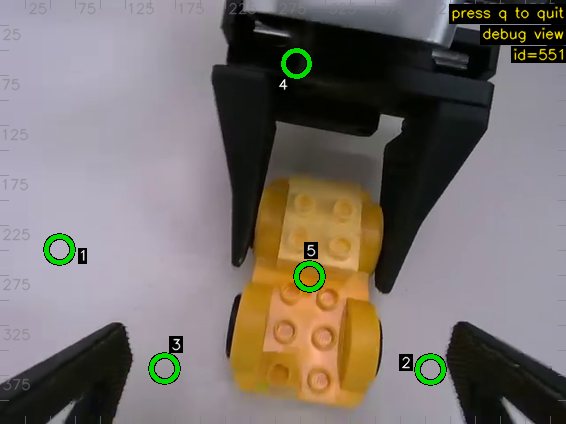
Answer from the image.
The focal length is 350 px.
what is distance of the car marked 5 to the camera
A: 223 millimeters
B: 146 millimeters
B

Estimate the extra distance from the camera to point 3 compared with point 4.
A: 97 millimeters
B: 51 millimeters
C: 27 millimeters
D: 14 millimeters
C

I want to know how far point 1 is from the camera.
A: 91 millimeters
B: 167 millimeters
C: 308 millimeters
B

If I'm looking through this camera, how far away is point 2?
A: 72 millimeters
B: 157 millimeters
B

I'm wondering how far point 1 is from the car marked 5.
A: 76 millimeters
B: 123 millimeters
B

